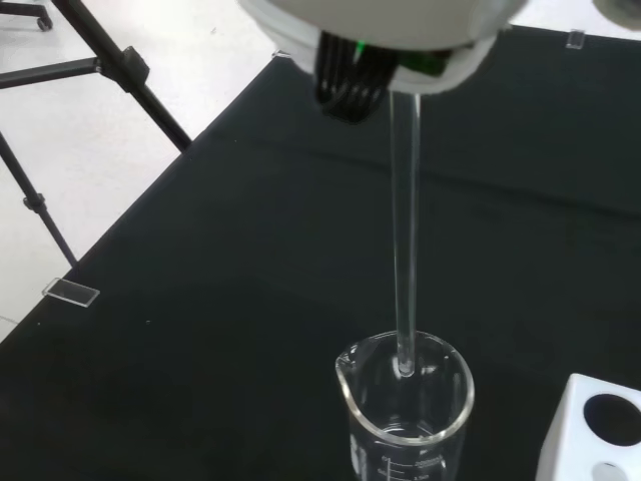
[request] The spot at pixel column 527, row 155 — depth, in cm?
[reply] 60.5 cm
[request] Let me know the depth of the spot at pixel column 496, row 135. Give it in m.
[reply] 0.633 m
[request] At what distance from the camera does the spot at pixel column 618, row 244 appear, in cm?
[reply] 51.2 cm
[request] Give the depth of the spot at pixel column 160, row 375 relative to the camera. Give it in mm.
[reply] 449 mm
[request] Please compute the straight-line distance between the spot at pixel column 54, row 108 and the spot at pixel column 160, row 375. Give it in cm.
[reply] 189.9 cm
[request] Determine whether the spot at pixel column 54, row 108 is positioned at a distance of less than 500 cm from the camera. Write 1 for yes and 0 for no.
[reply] 1
